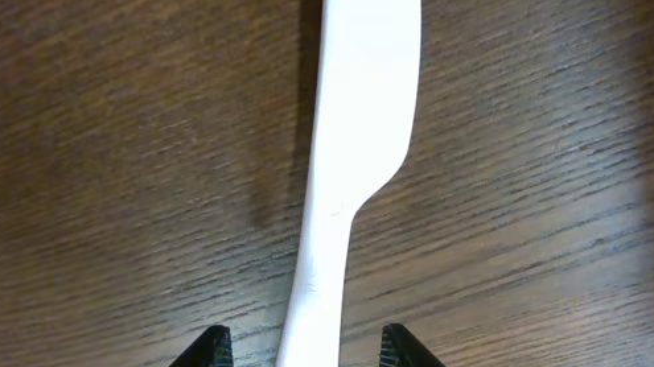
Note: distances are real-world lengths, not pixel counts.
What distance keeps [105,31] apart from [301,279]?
75 mm

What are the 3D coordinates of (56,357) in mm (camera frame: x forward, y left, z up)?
(128, 85, -54)

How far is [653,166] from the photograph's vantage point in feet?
0.351

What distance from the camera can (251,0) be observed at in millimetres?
93

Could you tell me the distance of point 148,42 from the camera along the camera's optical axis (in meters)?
0.095

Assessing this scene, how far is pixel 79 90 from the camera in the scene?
9.9 cm

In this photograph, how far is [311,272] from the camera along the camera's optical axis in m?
0.110

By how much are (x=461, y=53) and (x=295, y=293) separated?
0.236ft

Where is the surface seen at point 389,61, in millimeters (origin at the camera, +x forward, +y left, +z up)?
(94, -13, 26)

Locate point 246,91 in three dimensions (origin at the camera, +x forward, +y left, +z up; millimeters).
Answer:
(100, 19, 21)

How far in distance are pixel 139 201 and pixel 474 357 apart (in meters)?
0.106

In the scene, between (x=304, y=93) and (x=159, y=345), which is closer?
(x=304, y=93)

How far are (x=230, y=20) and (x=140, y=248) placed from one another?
0.065m

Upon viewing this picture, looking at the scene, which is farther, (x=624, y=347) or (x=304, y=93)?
(x=624, y=347)

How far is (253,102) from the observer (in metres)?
0.101

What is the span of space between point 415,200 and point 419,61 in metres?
0.034

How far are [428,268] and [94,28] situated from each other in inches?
3.97

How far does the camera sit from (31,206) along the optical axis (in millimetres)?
110

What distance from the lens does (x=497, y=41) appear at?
96 mm

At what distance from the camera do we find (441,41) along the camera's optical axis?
9.6 cm

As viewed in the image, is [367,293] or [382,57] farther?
[367,293]
